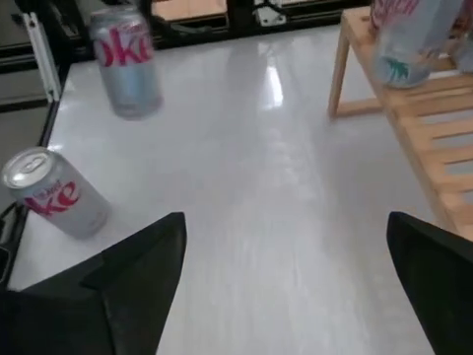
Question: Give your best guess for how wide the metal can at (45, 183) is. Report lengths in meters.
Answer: 0.062

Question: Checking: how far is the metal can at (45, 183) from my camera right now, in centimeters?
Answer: 33.9

